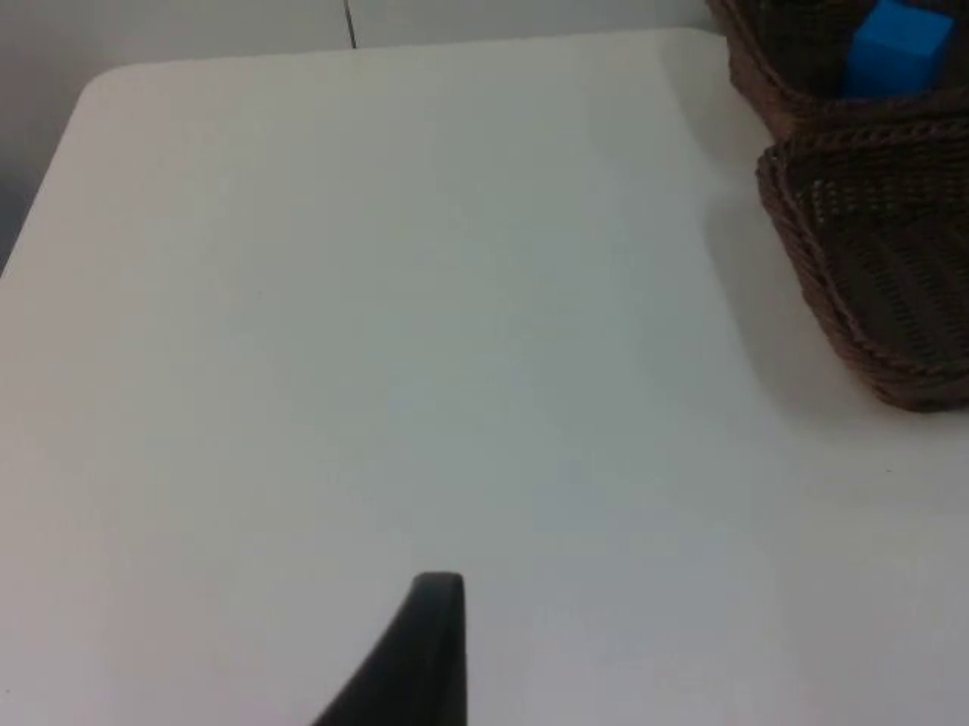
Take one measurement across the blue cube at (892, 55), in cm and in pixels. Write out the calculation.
True span ≈ 5.7 cm
Edge pixels: (852, 43), (939, 69)
Apparent span = √((939 - 852)² + (69 - 43)²) = 91 px
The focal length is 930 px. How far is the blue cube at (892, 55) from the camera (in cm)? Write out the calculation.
Depth = focal length · true span / apparent span = 930 · 5.7 / 91 = 58.3 cm
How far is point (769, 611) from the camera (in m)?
0.423
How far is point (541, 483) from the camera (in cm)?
47.4
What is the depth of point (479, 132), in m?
0.674
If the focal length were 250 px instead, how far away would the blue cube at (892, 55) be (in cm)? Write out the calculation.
Depth = focal length · true span / apparent span = 250 · 5.7 / 91 = 15.7 cm
